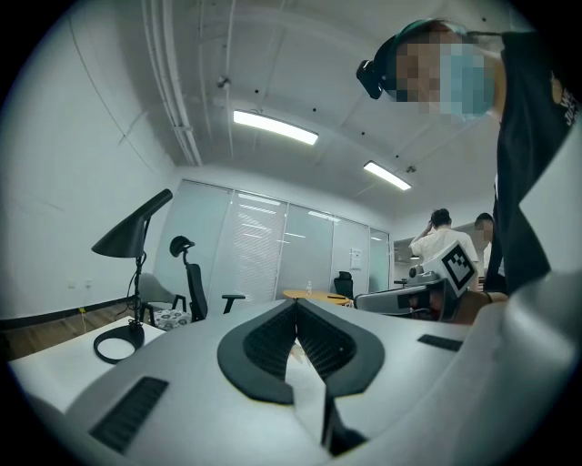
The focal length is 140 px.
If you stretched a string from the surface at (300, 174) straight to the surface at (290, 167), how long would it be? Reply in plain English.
About 0.28 m apart.

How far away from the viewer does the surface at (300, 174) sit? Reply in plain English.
Approximately 2.98 m.

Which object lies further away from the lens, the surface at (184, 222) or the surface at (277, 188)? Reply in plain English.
The surface at (277, 188) is more distant.

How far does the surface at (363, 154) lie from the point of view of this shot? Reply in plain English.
Close to 2.57 m.

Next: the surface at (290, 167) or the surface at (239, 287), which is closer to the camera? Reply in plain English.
The surface at (239, 287), by the look of it.

